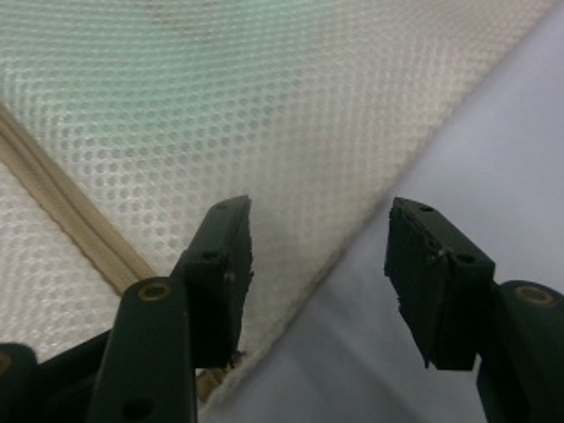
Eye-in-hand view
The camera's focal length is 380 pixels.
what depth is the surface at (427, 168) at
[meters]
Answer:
It's 0.136 m away.
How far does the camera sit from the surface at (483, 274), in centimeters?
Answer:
That's 6.8 cm.
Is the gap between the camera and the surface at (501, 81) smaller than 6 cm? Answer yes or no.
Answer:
no
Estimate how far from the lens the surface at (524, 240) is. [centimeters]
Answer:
Roughly 12.8 cm.
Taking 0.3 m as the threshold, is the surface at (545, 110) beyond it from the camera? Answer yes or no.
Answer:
no
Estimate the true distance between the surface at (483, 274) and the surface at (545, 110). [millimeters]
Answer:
Roughly 113 mm.
